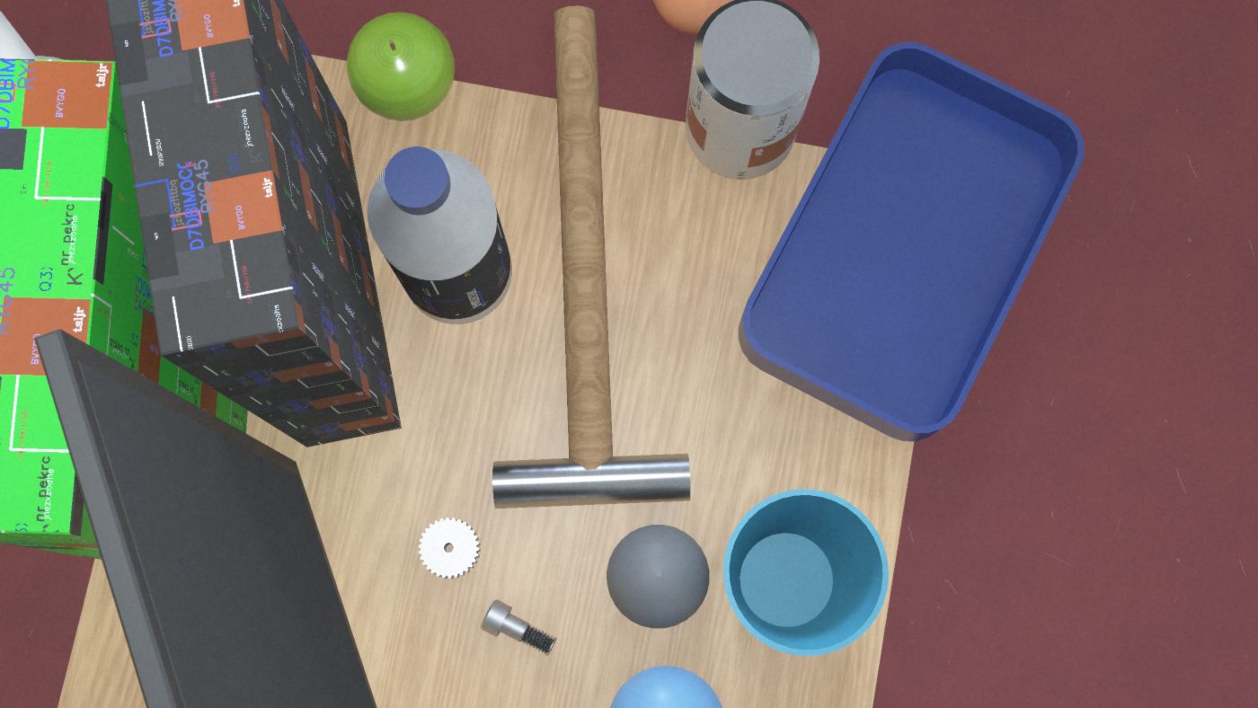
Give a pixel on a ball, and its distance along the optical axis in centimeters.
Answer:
[658,576], 83.6 centimeters

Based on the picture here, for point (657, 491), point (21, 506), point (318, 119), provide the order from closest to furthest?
1. point (21, 506)
2. point (318, 119)
3. point (657, 491)

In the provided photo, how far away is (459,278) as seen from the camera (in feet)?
2.678

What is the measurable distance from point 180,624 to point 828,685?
484 mm

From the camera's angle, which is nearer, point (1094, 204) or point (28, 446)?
point (28, 446)

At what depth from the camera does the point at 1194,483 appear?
904 mm

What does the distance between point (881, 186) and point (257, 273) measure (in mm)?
433

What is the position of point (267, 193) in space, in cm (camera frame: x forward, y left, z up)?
(63.0, 14.5, 6.4)

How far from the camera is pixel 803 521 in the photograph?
0.859 metres

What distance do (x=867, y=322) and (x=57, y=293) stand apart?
462 mm

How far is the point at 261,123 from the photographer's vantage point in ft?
2.086

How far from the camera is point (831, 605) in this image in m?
0.874

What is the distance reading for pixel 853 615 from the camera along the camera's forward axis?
818 mm

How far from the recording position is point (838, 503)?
2.623 ft

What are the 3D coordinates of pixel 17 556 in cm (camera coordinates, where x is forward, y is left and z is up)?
(89.4, 34.8, -11.5)

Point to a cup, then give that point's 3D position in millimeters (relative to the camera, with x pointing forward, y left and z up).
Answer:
(805,572), at (889, -100, -124)

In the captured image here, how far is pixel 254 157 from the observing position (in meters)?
0.633

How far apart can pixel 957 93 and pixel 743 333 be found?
0.203m

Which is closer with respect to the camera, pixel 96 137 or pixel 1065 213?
pixel 96 137
